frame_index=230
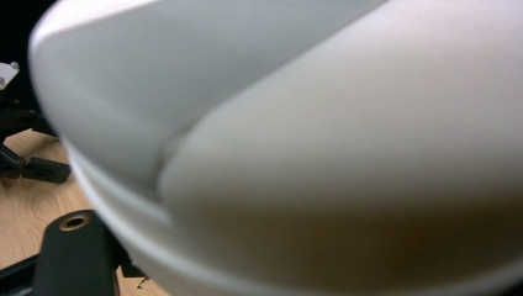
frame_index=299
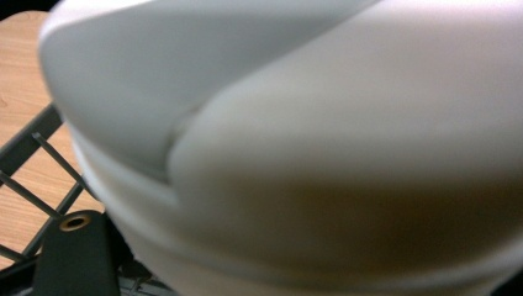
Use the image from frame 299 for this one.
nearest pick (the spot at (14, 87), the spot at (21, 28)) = spot at (14, 87)
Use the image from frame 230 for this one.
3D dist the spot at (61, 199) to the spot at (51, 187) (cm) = 2.7
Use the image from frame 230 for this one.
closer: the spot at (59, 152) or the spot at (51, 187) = spot at (51, 187)
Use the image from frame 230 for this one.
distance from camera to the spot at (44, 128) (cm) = 35.0
